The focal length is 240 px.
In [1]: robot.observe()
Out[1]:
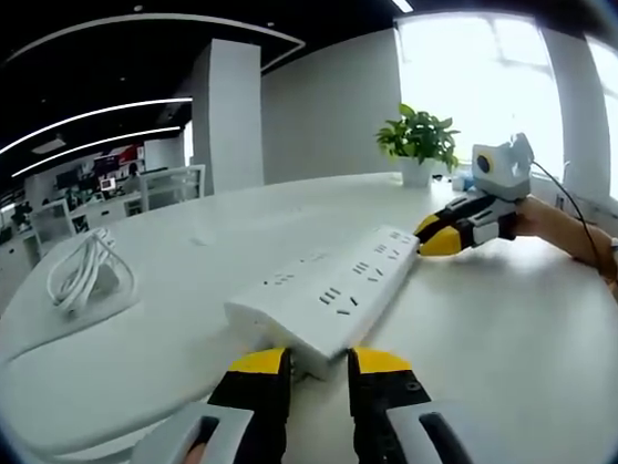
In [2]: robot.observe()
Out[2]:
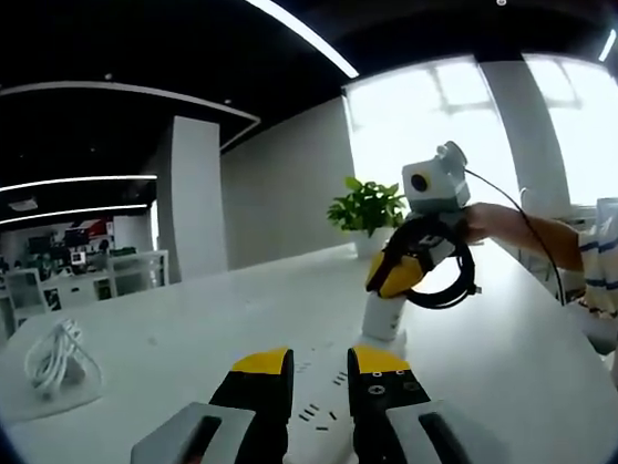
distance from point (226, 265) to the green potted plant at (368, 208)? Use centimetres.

approx. 270.7 centimeters

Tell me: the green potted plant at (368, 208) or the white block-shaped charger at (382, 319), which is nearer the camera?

the white block-shaped charger

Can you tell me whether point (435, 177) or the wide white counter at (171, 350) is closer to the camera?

point (435, 177)

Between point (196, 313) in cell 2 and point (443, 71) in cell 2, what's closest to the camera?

point (196, 313) in cell 2

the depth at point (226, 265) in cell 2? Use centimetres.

approx. 318.0 centimeters

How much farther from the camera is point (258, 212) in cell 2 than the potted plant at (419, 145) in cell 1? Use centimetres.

249.7 centimeters

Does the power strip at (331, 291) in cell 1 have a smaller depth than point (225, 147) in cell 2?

yes

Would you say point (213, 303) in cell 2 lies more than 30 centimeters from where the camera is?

yes

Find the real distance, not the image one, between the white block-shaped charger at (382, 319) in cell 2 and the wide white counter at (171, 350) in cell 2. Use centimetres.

approx. 29.8 centimeters

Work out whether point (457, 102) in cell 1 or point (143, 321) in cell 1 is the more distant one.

point (457, 102) in cell 1

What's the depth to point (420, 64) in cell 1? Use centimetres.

approx. 176.7 centimeters

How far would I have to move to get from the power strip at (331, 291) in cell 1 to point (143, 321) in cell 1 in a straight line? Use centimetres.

approx. 16.3 centimeters

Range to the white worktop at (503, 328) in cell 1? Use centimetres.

approx. 12.5 centimeters

